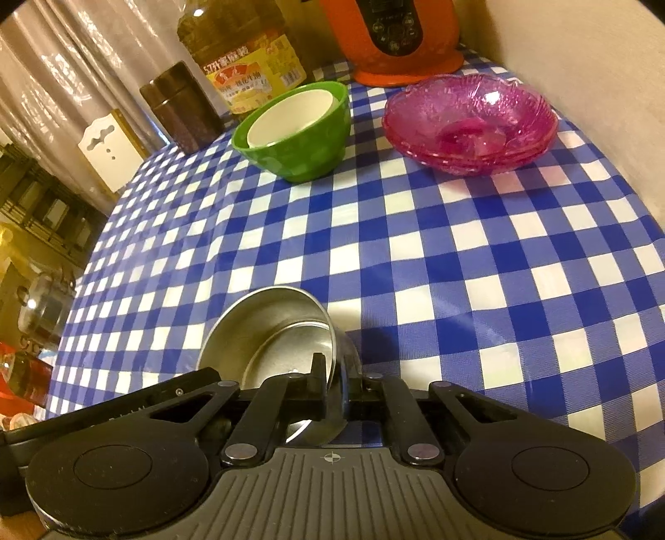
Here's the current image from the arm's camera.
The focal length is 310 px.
Depth order question: does the spot at <153, 82> come after the spot at <577, 298> going away from the camera? Return JSON.
Answer: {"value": true}
What's the z-distance of the spot at <497, 54> from the camera? [cm] Return JSON.
Answer: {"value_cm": 37.0}
Seen from the camera, which is farther off, the spot at <421, 295> or the spot at <260, 195>? Return JSON.
Answer: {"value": "spot at <260, 195>"}
What's the distance to the spot at <314, 265> from the camera position? [cm] Return JSON.
Answer: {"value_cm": 28.4}
